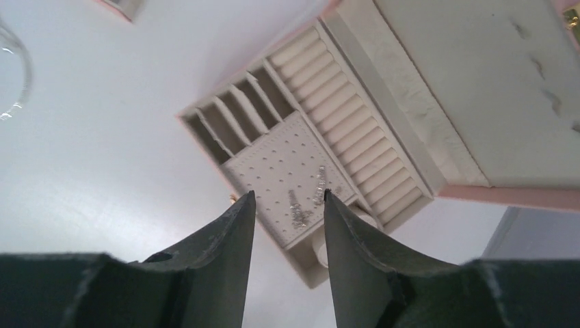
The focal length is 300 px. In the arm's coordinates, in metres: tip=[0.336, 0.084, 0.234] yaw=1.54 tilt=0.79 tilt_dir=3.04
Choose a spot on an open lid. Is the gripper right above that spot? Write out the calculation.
Open lid: at (479, 89)
Where the gripper would land: (278, 165)
Gap right in the image: about 0.145 m
Gap up in the image: about 0.065 m
Image right, in the arm's axes = (cos(yaw), sin(yaw)) = (cos(1.54), sin(1.54)) = (0.031, 1.000)
Image up, in the arm's axes = (-sin(yaw), cos(yaw)) = (-1.000, 0.031)
Move = gap right * image right + gap up * image up = 0.145 * (0.031, 1.000) + 0.065 * (-1.000, 0.031) = (-0.061, 0.147) m
Target = tip + move = (0.336, 0.084) + (-0.061, 0.147) = (0.275, 0.231) m
Distance to move = sqrt((-0.061)^2 + 0.147^2) = 0.159 m
Lined up (within 0.02 m)? 0.159 >= 0.02, so no
